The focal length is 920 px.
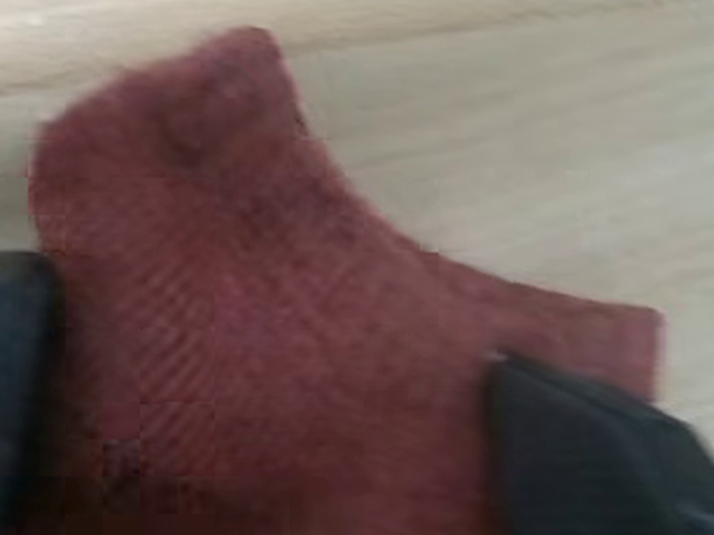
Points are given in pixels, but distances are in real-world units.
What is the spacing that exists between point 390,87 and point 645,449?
6.7 cm

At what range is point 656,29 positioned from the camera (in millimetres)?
153

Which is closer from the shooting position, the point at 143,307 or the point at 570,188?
the point at 143,307

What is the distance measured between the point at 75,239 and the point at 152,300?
0.040 feet

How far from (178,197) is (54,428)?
0.101ft

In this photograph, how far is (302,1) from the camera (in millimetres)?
133

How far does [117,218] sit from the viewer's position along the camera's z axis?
0.103 meters

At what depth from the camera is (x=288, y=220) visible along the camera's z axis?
11.0cm

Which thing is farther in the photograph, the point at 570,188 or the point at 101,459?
the point at 570,188

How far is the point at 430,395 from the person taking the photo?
108 mm

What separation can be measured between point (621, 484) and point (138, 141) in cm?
6.5

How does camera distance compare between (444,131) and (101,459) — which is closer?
(101,459)

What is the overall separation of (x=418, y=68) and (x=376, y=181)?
2.3cm

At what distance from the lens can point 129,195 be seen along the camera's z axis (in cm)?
10.5

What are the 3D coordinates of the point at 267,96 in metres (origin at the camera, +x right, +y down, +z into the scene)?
(-0.012, -0.022, 0.119)

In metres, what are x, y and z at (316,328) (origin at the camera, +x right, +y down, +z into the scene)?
(-0.005, 0.007, 0.105)

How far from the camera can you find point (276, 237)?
0.108 metres

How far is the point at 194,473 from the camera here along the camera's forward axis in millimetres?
96

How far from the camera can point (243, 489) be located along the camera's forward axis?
98 mm

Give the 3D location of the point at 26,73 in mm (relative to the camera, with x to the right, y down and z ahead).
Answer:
(-43, -25, 115)

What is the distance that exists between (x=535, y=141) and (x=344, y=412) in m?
0.056
